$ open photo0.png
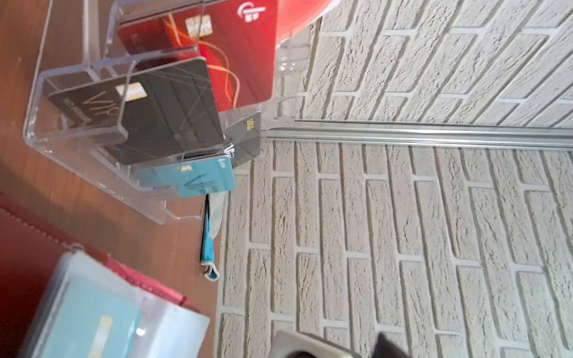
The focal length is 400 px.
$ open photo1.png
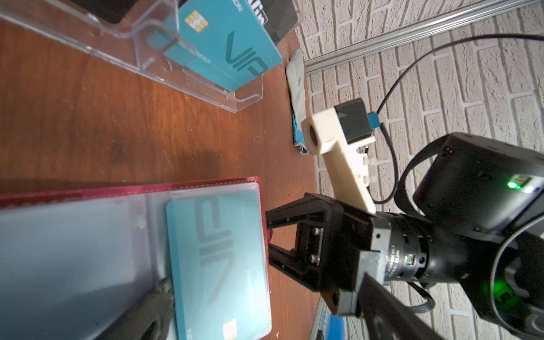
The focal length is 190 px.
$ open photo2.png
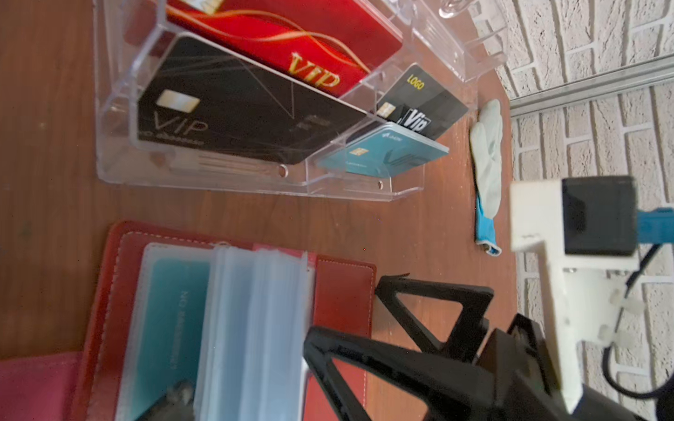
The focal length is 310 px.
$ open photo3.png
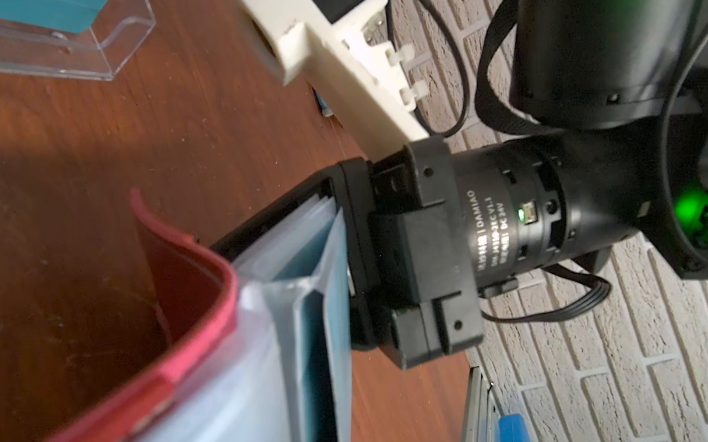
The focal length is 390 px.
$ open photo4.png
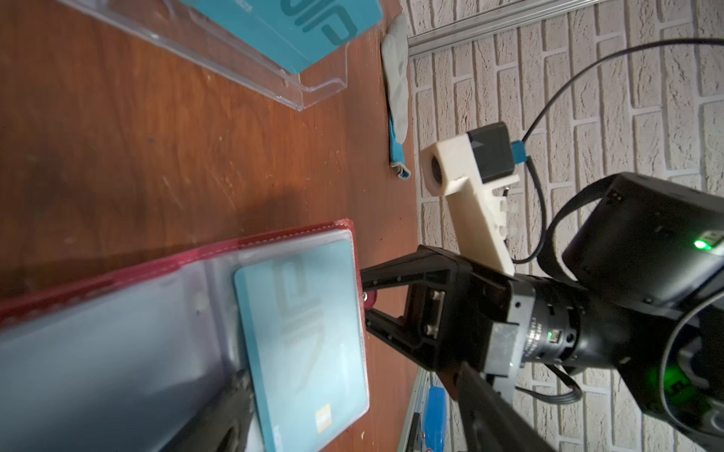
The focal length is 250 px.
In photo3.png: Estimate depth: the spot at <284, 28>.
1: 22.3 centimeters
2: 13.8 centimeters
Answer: 2
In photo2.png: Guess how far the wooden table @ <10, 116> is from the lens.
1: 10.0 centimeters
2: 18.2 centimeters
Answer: 1
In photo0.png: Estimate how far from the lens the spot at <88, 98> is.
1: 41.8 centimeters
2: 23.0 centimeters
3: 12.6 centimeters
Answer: 3
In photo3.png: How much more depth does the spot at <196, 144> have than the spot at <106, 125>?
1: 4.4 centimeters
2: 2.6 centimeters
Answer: 1
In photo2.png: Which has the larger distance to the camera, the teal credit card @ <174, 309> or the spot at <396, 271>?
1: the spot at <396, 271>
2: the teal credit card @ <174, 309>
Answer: 1
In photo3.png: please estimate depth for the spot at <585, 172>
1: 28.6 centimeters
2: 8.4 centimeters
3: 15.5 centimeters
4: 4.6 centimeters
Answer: 3
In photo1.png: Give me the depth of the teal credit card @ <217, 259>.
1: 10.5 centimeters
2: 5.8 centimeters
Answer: 1
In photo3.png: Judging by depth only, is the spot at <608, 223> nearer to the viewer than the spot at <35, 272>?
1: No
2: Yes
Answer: 1
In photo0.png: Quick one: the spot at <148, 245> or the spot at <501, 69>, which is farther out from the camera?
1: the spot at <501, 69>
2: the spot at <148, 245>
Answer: 1
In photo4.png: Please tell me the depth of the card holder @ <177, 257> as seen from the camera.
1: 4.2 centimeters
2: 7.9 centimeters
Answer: 2
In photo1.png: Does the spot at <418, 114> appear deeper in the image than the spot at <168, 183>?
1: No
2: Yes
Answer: 2
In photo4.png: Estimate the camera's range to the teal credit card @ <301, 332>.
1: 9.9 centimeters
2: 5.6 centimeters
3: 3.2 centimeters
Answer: 1
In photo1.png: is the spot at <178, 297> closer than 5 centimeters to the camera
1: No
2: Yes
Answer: 1
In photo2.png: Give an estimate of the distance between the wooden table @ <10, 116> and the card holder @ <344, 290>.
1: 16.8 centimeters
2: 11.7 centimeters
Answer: 1
